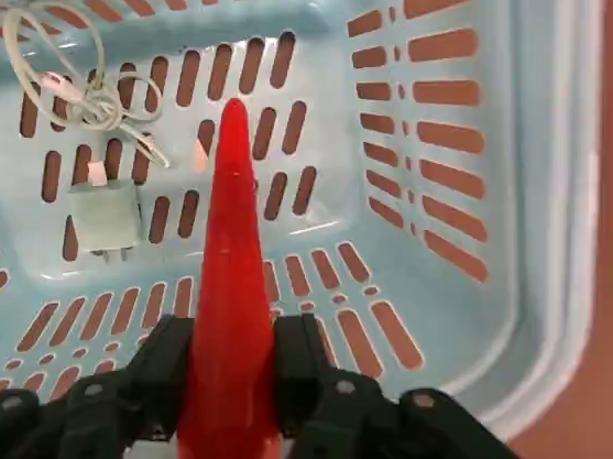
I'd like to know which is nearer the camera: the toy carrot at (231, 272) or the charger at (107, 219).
The toy carrot is the nearer one.
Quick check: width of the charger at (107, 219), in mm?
I'd put it at 44mm.
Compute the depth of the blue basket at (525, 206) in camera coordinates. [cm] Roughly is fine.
Roughly 15cm.
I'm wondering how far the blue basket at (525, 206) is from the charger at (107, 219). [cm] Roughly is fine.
Straight line: 24cm.
